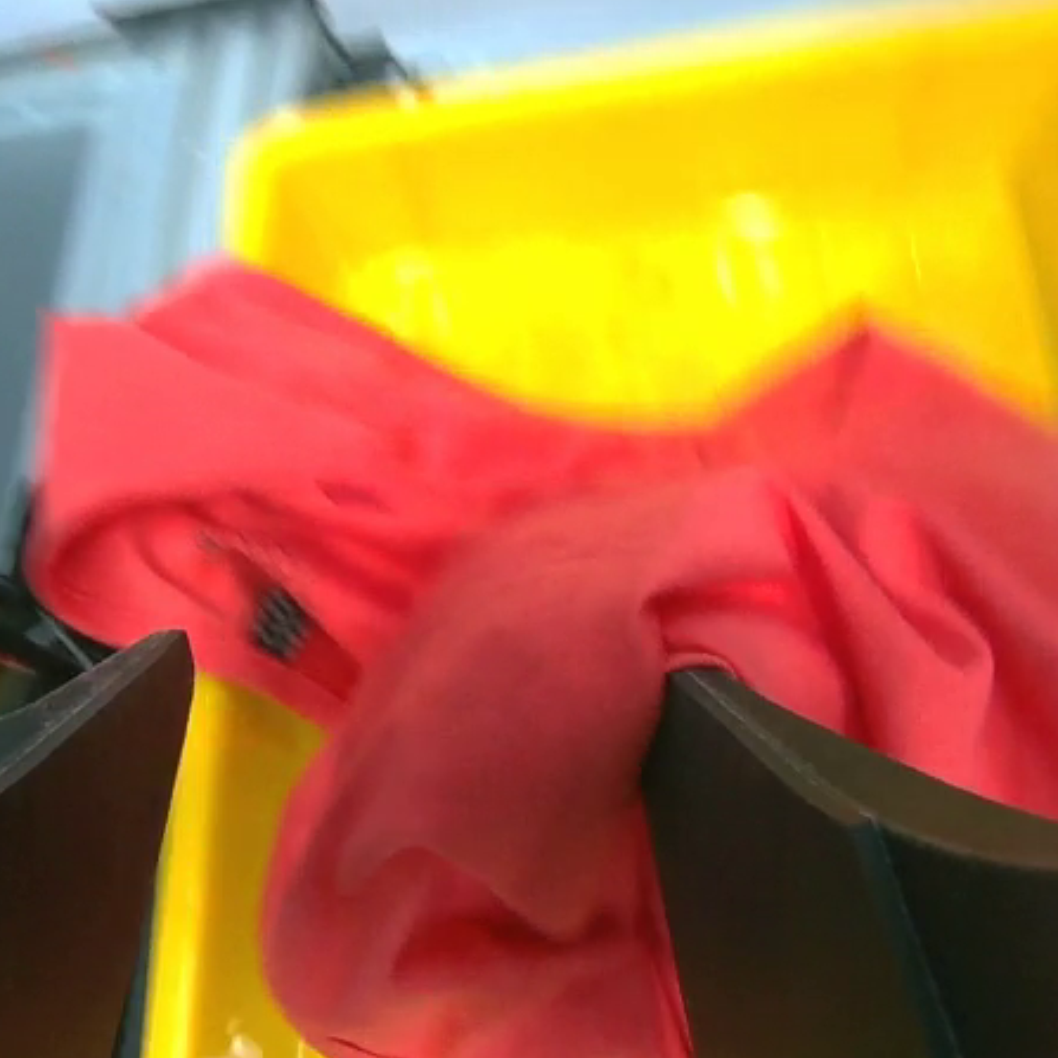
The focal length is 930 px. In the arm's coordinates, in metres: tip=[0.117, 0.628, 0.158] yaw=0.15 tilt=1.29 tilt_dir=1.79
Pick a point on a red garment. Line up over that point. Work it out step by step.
Red garment: at (1016, 573)
Going straight down, the gripper lands at: (518, 775)
Offset right in the picture ~ 0.107 m
Offset up in the picture ~ 0.020 m
Picture right, in the arm's axes = (cos(yaw), sin(yaw)) = (cos(0.15), sin(0.15)) = (0.989, 0.149)
Picture up, in the arm's axes = (-sin(yaw), cos(yaw)) = (-0.149, 0.989)
Move = offset right * picture right + offset up * picture up = 0.107 * (0.989, 0.149) + 0.020 * (-0.149, 0.989) = (0.103, 0.036) m
Goal = tip + move = (0.117, 0.628) + (0.103, 0.036) = (0.220, 0.664) m
Distance to move = sqrt(0.103**2 + 0.036**2) = 0.109 m
Lined up before the move (within 0.02 m)? 0.109 >= 0.02, so no
